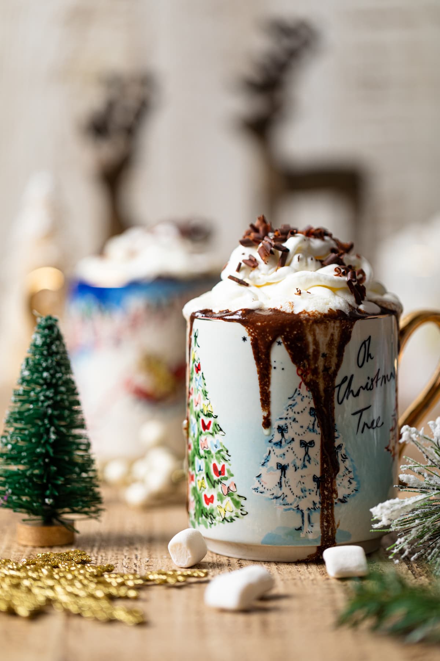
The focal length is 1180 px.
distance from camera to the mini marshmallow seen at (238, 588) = 40.8 centimeters
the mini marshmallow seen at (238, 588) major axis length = 2.5 centimeters
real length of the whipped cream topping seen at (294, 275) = 8.1 centimeters
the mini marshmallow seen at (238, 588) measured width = 1.4 centimeters
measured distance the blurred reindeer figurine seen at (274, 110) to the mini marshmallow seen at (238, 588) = 66.4 centimeters
